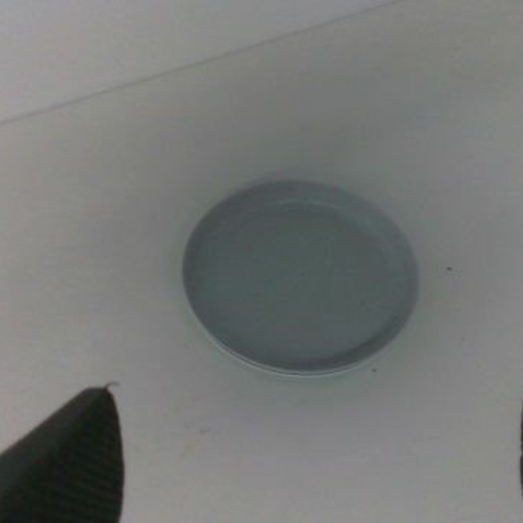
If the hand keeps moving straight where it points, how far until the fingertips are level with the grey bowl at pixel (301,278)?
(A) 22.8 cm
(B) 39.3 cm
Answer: B
